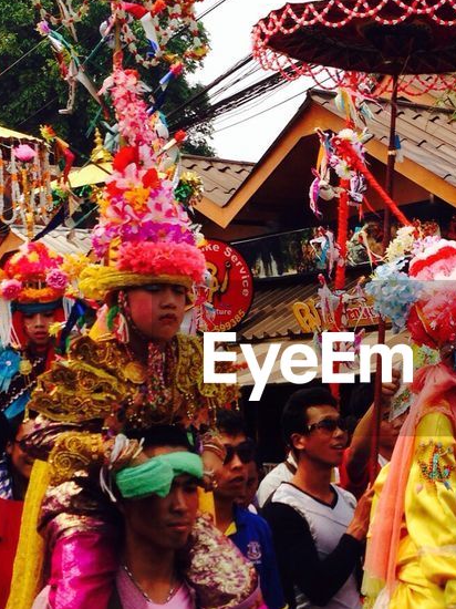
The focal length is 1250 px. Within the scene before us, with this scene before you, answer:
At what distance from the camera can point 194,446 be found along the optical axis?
130 inches

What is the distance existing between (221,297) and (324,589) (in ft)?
10.4

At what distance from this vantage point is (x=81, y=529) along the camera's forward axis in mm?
3010

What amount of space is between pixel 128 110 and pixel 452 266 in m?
1.02

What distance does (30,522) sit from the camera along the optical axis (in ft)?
11.1

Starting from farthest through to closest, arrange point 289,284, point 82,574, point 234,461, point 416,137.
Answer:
point 289,284, point 416,137, point 234,461, point 82,574

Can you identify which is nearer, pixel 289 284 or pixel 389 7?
pixel 389 7

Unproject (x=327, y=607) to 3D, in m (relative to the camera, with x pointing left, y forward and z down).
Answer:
(-0.41, 5.08, 1.25)

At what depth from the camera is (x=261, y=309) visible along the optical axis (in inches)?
650

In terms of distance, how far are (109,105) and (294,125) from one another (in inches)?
433

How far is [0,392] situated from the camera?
202 inches

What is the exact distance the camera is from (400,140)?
1328 centimetres

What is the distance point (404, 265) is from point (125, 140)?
0.96 metres

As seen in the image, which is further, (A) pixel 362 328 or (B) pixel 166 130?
(A) pixel 362 328

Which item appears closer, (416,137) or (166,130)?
(166,130)

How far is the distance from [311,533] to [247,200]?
1100 cm

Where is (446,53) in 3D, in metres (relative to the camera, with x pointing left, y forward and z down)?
(-1.16, 6.63, -1.33)

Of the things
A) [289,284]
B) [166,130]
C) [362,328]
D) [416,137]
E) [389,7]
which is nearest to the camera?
[166,130]

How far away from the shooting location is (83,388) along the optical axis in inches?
126

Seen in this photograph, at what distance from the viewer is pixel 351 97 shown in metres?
7.67

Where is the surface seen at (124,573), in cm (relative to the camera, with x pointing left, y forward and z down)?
(25, 305, 66)

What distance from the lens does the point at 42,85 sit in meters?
28.3

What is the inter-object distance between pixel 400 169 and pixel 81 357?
9.85 metres
